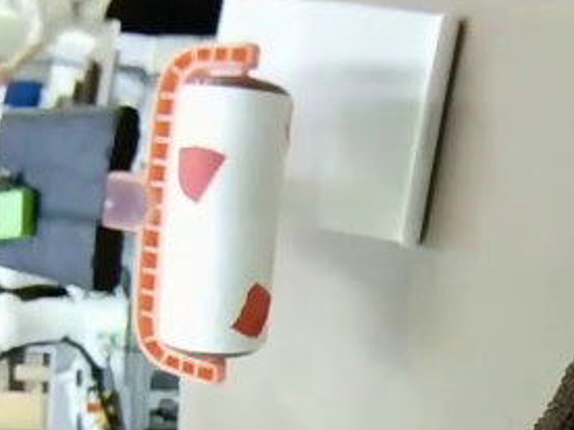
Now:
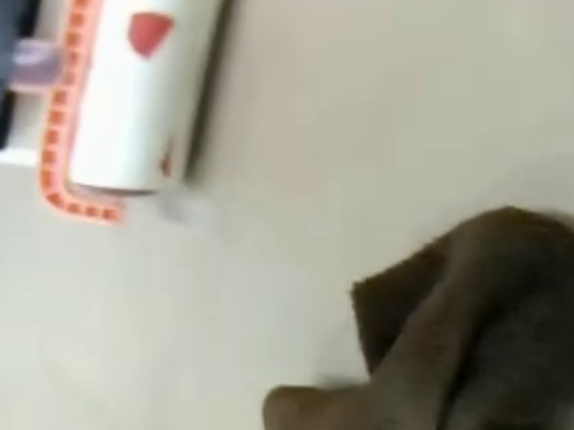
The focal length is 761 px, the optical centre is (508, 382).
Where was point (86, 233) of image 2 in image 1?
[316, 283]
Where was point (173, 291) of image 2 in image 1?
[402, 351]
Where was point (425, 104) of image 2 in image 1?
out of view
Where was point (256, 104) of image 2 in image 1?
[490, 160]
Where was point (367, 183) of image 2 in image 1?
out of view
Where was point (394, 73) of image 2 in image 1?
out of view
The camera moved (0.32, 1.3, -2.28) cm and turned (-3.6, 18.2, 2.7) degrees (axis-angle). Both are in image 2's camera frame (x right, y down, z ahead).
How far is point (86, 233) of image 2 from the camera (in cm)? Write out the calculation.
In image 1: (316, 283)
Lens distortion: too large to triangulate
Depth ≈ 41.0 cm
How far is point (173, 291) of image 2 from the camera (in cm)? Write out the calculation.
In image 1: (402, 351)
Lens distortion: too large to triangulate
Depth ≈ 35.1 cm
